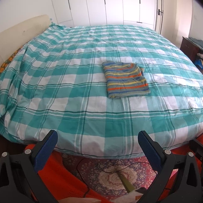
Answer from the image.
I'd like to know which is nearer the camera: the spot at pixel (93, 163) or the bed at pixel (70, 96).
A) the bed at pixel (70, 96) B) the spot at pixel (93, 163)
A
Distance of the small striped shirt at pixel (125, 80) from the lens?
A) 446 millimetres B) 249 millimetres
A
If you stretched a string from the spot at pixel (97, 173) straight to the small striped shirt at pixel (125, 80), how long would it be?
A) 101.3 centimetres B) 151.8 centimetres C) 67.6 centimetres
C
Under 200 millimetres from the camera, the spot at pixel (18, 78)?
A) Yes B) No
B
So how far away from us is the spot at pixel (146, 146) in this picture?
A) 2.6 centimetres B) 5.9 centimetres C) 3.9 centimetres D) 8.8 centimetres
D
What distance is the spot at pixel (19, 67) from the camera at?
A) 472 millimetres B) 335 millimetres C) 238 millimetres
A
